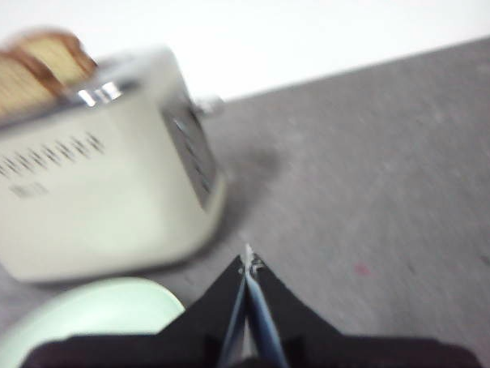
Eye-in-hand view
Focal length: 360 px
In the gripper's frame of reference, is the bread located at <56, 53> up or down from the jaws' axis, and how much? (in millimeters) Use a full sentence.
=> The TCP, moving up or down in gripper coordinates to center on the bread located at <56, 53>, needs to go 71 millimeters up.
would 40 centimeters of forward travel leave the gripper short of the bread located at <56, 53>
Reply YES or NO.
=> NO
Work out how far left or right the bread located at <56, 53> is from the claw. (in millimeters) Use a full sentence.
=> Measured sideways from the fingers, the position of the bread located at <56, 53> is 183 millimeters left.
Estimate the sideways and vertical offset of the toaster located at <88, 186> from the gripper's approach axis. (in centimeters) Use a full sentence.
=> The in-plane displacement from the gripper axis to the toaster located at <88, 186> amounts to 13.4 centimeters left and 3.4 centimeters down.
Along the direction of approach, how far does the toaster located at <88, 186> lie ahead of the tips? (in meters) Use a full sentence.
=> Counting only the direction the gripper points, the toaster located at <88, 186> is ahead of the jaw tips by 0.176 meters.
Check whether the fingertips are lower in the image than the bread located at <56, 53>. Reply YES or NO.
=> YES.
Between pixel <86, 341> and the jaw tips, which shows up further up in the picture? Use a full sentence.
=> The jaw tips are further up in the picture.
